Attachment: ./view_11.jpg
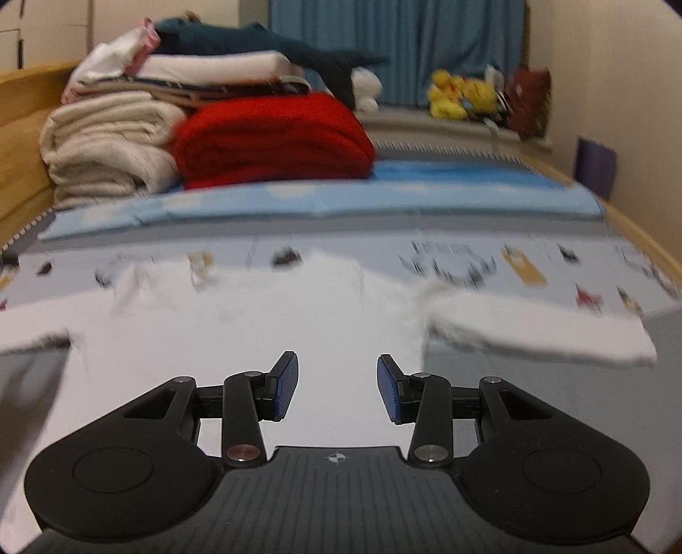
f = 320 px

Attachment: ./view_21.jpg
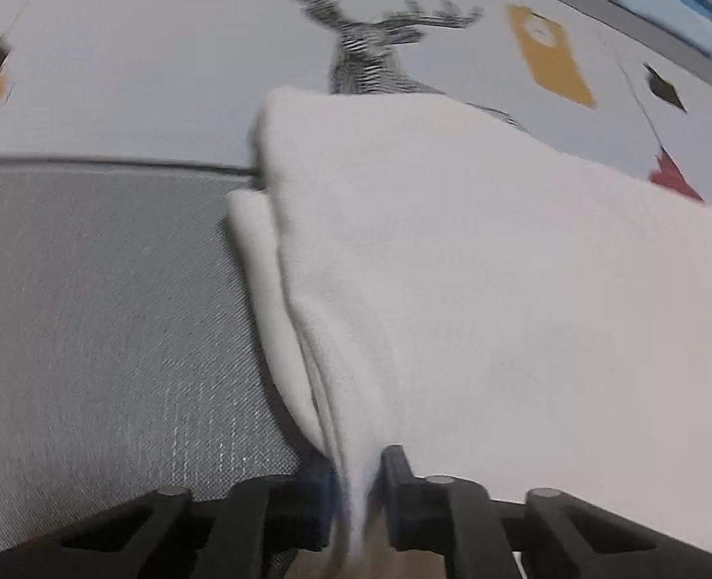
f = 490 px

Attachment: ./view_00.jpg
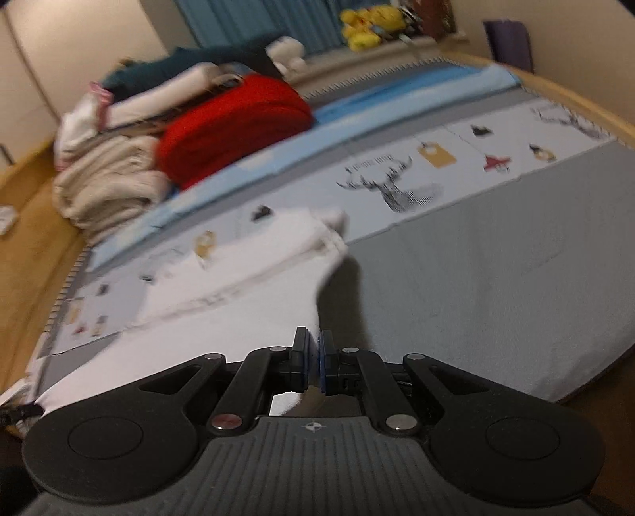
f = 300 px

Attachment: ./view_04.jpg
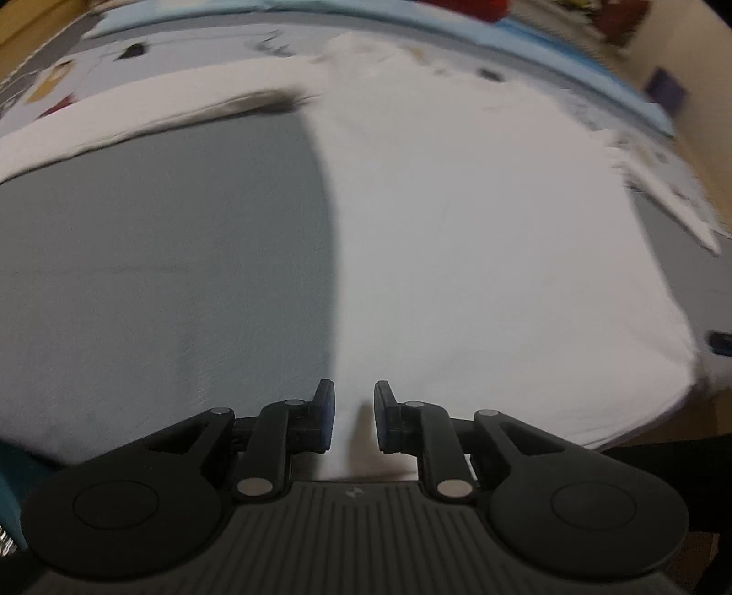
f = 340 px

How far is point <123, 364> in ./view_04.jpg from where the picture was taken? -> 184mm
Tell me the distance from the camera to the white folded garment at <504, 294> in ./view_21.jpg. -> 196mm
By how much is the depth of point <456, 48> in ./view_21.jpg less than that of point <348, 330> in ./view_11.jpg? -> 105mm
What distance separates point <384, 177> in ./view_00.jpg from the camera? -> 641mm
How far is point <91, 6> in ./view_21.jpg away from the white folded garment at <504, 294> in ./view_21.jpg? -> 295mm
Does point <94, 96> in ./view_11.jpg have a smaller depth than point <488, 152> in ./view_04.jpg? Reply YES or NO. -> NO
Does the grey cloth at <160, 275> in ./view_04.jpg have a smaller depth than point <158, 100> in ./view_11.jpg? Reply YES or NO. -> YES
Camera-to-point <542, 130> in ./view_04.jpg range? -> 411mm
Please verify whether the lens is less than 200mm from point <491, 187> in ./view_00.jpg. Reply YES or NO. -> NO
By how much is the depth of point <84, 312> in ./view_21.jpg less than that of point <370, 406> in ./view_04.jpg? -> 41mm
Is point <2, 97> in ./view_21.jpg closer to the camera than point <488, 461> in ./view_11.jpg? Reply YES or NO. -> NO
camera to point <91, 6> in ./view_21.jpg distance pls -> 238mm
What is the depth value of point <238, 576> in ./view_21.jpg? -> 62mm
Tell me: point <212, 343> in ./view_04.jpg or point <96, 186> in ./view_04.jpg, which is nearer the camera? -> Point <212, 343> in ./view_04.jpg
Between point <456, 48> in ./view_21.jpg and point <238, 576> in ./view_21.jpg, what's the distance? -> 329mm
